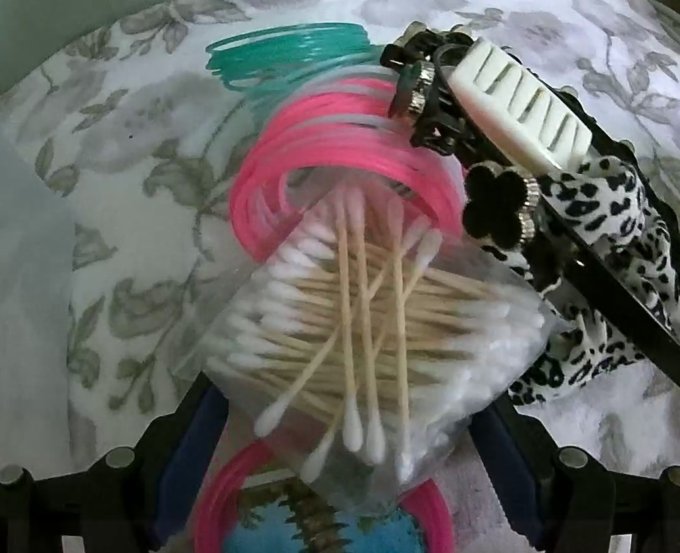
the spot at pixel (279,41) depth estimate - 11 cm
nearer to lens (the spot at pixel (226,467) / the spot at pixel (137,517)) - the spot at pixel (137,517)
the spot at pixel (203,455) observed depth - 9 cm
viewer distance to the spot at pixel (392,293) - 9 cm
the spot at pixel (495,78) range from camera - 10 cm
